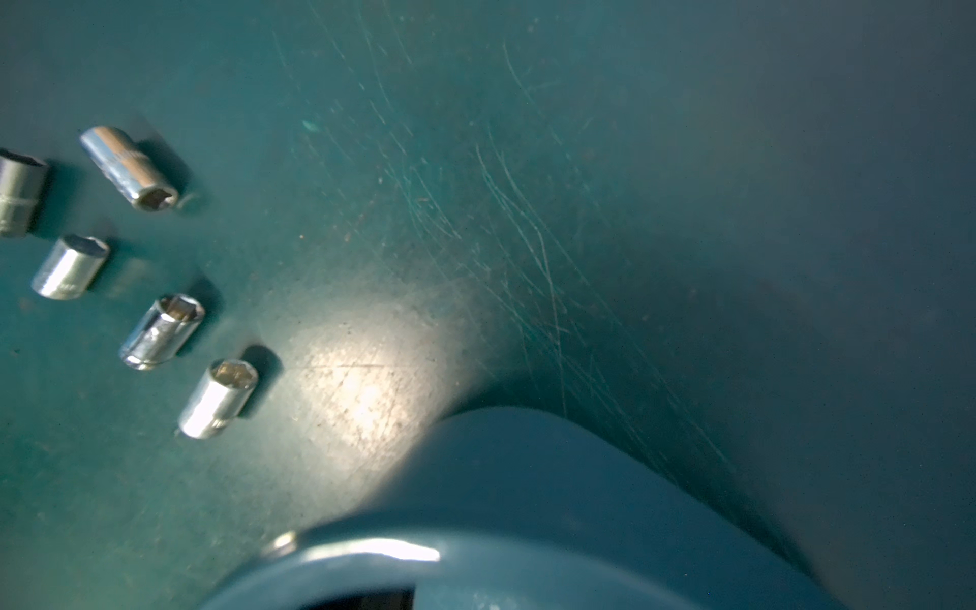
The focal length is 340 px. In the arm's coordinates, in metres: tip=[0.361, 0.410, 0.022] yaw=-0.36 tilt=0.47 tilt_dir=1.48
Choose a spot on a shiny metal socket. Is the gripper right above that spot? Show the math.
Shiny metal socket: at (120, 159)
Going straight down, the gripper lands at: (491, 477)
Offset right in the picture ≈ -0.111 m
Offset up in the picture ≈ 0.088 m
Picture right, in the arm's axes = (cos(yaw), sin(yaw)) = (cos(-0.36), sin(-0.36)) = (0.936, -0.352)
Picture up, in the arm's axes = (-sin(yaw), cos(yaw)) = (0.352, 0.936)
Move = offset right × picture right + offset up × picture up = -0.111 × (0.936, -0.352) + 0.088 × (0.352, 0.936) = (-0.073, 0.121) m
New position = tip + move = (0.361, 0.410) + (-0.073, 0.121) = (0.288, 0.531) m
Distance to move = √((-0.073)² + 0.121²) = 0.141 m
Lined up (within 0.02 m)? 0.141 ≥ 0.02, so no
